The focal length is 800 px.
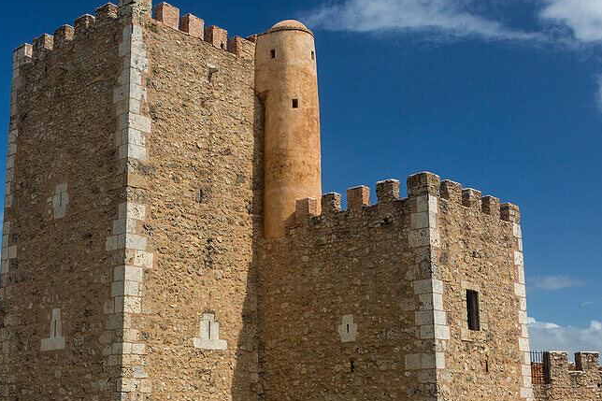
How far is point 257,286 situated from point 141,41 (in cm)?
695

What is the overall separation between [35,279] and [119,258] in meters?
3.33

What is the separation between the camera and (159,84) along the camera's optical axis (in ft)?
64.4

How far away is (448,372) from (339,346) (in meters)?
2.72

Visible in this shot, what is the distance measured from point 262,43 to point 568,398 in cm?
1281

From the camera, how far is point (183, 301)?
18.9 m

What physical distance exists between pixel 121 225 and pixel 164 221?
3.94 ft

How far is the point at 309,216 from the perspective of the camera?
2041 centimetres

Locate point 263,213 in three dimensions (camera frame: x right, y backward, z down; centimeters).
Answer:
(-103, -2156, 35)

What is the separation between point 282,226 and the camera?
21.0m

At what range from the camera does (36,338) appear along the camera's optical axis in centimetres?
1946

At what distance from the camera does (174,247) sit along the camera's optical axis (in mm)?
18988

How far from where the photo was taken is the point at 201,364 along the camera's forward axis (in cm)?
1907

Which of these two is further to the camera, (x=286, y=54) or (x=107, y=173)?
(x=286, y=54)

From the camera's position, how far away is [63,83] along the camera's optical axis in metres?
20.8

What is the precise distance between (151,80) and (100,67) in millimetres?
1443

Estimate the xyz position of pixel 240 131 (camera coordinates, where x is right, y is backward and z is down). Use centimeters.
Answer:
(-164, -2150, -188)

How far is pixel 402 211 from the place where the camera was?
61.2 ft

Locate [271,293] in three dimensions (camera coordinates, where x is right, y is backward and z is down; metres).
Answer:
(-0.77, -20.78, 2.42)
